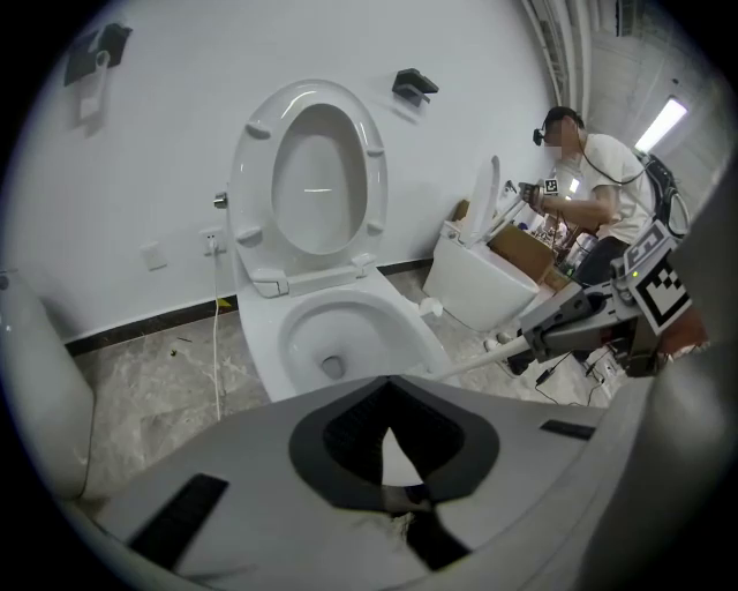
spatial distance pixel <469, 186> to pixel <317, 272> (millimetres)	1370
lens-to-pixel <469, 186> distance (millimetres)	1153
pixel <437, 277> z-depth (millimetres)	1090
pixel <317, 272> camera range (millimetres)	387
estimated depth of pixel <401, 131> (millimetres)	624
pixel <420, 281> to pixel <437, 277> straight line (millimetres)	228
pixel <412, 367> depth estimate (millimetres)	385
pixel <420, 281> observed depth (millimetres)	1307
